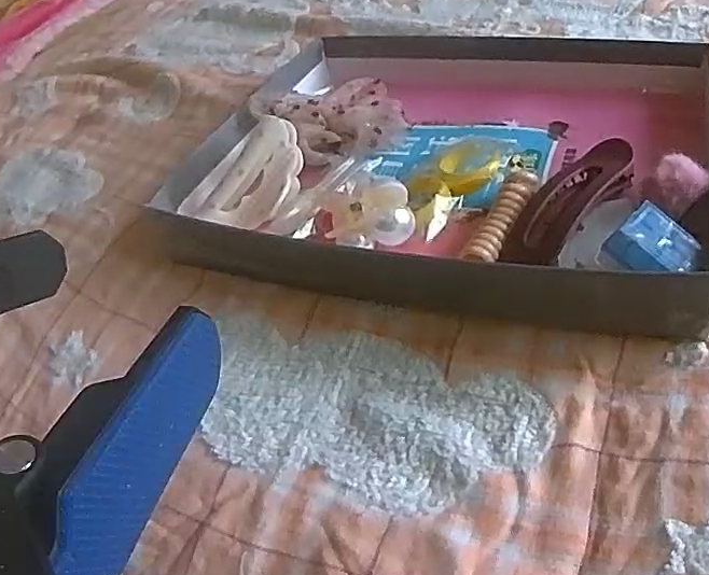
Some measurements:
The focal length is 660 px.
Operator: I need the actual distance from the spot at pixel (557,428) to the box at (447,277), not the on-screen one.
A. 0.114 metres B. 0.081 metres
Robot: B.
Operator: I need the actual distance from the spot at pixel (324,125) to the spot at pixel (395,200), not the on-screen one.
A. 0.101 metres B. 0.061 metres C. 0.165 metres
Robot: A.
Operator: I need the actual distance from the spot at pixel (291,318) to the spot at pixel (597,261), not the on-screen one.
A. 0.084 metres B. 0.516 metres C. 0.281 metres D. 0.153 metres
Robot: D.
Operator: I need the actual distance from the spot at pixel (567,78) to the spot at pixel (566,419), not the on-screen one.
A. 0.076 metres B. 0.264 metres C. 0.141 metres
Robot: B.
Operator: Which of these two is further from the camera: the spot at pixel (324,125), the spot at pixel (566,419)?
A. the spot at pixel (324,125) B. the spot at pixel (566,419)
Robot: A.
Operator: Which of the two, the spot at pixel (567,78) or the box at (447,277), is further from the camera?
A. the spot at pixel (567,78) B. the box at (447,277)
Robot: A.
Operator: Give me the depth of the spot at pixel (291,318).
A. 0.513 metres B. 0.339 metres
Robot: B.
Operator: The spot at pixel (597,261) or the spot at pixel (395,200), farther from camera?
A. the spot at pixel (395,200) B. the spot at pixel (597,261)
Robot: A.
